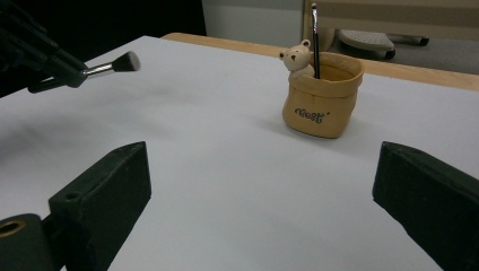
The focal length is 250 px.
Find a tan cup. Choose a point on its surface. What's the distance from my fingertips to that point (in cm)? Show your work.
Where the fingertips would meet: pixel (258, 149), depth ≈ 11.2 cm
Tan cup: pixel (320, 103), depth ≈ 25.9 cm
Ahead = object depth − fingertip depth = 25.9 − 11.2 = 14.7 cm
Right of the fingertips ≈ 7.7 cm
Down from the fingertips ≈ -4.0 cm
Total distance = √(ahead² + right² + down²) = √(14.7² + 7.7² + (-4.0)²) = 17.1 cm
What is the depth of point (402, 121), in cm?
29.8
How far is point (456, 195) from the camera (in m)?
0.063
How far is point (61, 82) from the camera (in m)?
0.313
